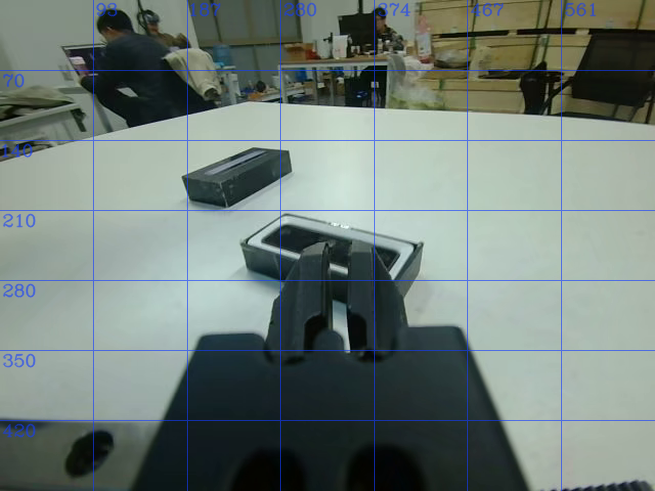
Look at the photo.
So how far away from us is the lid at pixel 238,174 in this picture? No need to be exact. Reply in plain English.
30 centimetres, roughly.
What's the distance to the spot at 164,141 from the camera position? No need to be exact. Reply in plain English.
Its depth is about 54 centimetres.
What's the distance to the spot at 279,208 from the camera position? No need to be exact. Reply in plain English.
29 centimetres from the camera.
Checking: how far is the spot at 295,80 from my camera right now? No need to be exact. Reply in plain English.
Close to 437 centimetres.
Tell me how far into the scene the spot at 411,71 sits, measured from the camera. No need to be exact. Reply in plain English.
I'd say 233 centimetres.
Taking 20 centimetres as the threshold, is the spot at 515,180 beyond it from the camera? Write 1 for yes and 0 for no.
1
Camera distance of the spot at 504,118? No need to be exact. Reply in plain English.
It's about 53 centimetres away.
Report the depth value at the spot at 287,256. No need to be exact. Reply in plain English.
18 centimetres from the camera.
